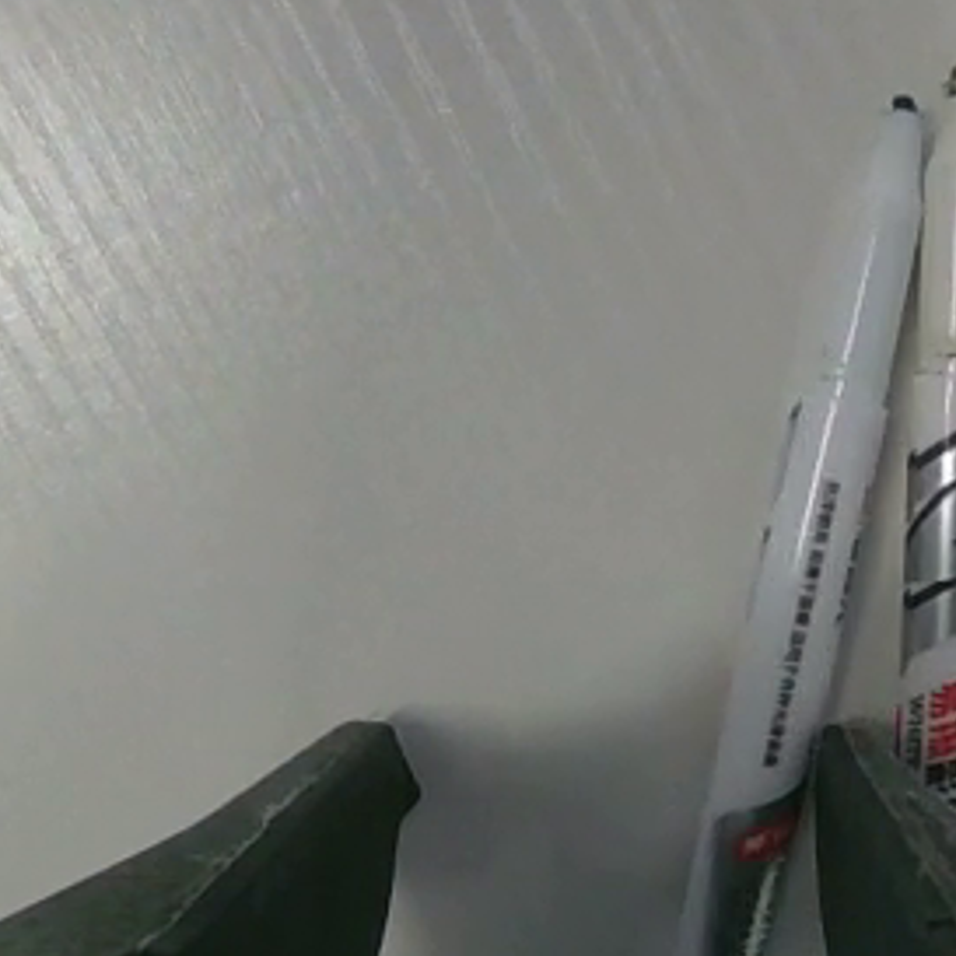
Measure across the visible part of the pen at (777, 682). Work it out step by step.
True span ≈ 1.1 cm
Edges: (732, 672), (827, 693)
Apparent span = √((827 − 732)² + (693 − 672)²) = 97 px
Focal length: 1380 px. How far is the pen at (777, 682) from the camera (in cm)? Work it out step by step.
Depth = focal length × true span / apparent span = 1380 × 1.1 / 97 = 15.6 cm
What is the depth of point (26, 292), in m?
0.141
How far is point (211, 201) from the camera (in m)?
0.140
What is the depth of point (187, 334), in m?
0.142
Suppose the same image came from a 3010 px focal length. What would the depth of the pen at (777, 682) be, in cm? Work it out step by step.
Depth = focal length × true span / apparent span = 3010 × 1.1 / 97 = 34.1 cm
